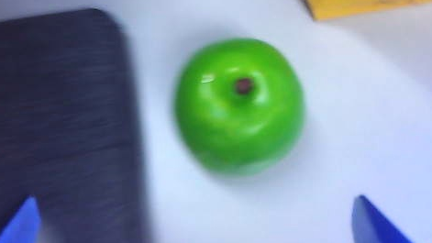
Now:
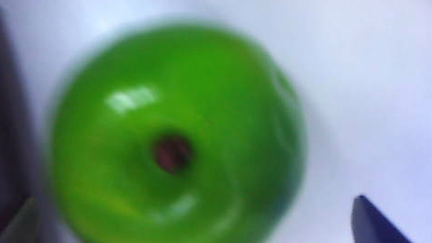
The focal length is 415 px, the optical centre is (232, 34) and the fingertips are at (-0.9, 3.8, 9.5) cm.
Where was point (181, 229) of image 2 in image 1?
[247, 119]
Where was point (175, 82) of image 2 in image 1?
[246, 56]
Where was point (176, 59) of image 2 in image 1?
[246, 47]
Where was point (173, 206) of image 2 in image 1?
[244, 108]
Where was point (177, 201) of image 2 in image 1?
[246, 105]
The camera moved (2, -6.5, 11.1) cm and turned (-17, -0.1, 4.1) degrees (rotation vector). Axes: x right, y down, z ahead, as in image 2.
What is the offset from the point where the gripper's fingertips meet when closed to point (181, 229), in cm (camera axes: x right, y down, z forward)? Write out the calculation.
In image 1: (247, 119)
Lens distortion: small
Corrected for the turn = (247, 119) rotated by (17, 0.1, -4.1) degrees = (249, -7)
Parallax in y = -7 - 229 = -236 px
Pixels from centre = -7 - 34 = -41 px
Depth = (focal length × move down - pixels from centre × move ahead) / parallax = (415 × (-6.5) - (-41) × 11.1) / (-236) = (-2697.5 - (-455.1)) / (-236) = -2242.4 / (-236) = 9.5 cm
Right of the camera = (x - centre x) × depth / focal length = (181 - 232) × 9.5 / 415 = -1.2 cm
Down from the camera = (y - centre y) × depth / focal length = (229 - 34) × 9.5 / 415 = 4.5 cm
Offset = (right, down, depth) - fingertips = (-1.2, 4.5, 9.5) - (-0.9, 3.8, 9.5) = (-0.3, 0.7, 0.0) cm
Is that point where the fingertips would close? yes
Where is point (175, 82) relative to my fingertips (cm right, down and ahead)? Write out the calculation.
In image 1: (246, 56)
Lens distortion: small
Corrected for the turn = (246, 56) rotated by (17, 0.1, -4.1) degrees = (244, -70)
Parallax in y = -70 - 82 = -152 px
Pixels from centre = -70 - 34 = -104 px
Depth = (focal length × move down - pixels from centre × move ahead) / parallax = (415 × (-6.5) - (-104) × 11.1) / (-152) = (-2697.5 - (-1154.4)) / (-152) = -1543.1 / (-152) = 10.2 cm
Right of the camera = (x - centre x) × depth / focal length = (175 - 232) × 10.2 / 415 = -1.4 cm
Down from the camera = (y - centre y) × depth / focal length = (82 - 34) × 10.2 / 415 = 1.2 cm
Offset = (right, down, depth) - fingertips = (-1.4, 1.2, 10.2) - (-0.9, 3.8, 9.5) = (-0.5, -2.6, 0.7) cm
Is that point where the fingertips would close? no
